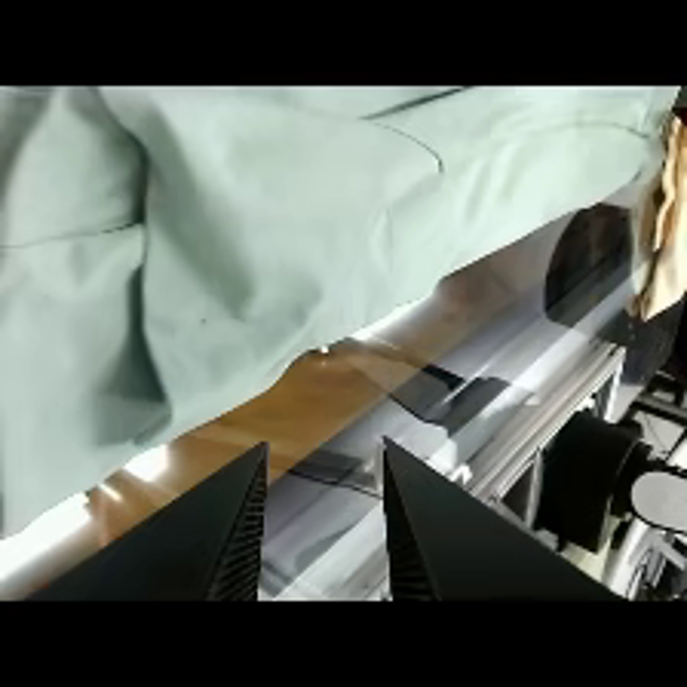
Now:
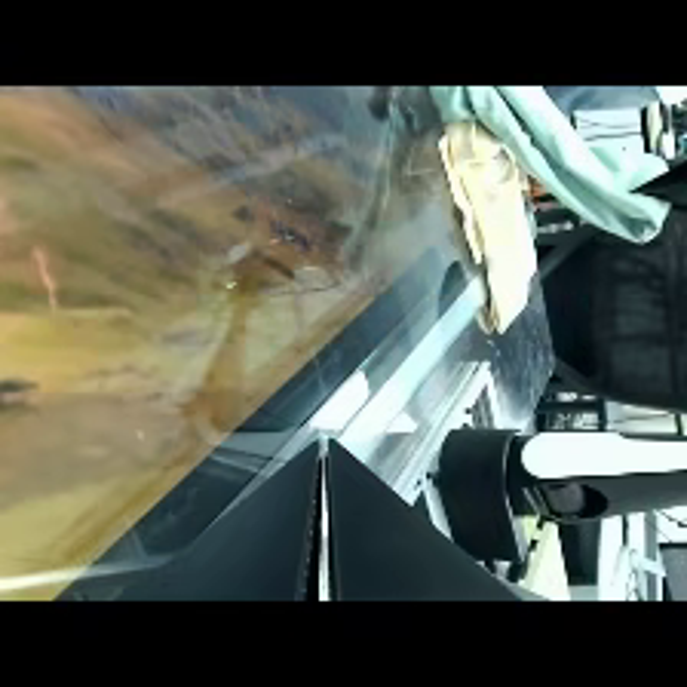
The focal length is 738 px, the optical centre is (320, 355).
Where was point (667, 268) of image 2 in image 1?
out of view
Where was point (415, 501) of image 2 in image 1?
[522, 471]
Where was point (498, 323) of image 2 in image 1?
[646, 309]
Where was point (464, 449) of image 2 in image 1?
[582, 436]
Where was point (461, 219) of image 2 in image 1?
[660, 201]
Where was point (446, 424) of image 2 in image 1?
[571, 404]
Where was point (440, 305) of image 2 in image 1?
[606, 284]
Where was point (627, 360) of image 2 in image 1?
out of view
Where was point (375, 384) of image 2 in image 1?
[527, 355]
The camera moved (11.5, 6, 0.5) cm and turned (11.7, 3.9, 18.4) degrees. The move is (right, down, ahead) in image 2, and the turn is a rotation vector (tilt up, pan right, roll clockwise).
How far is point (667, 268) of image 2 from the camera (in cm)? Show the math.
Match in image 1: out of view, so can't triangulate
Depth ≈ 159.4 cm
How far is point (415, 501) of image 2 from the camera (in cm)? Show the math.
Match in image 1: (522, 471)
Lens distortion: small
With the camera's turn undone = (522, 471) rotated by (-11.7, -3.9, -18.4) degrees = (529, 561)
Disparity in x = 529 - 415 = 114 px
Pixels from centre = 529 - 320 = 209 px
Depth = (focal length × move right - pixels from centre × move ahead) / disparity = (738 × 11.5 - 209 × 0.5) / 114 = (8487 - 104.5) / 114 = 8382.5 / 114 = 73.5 cm
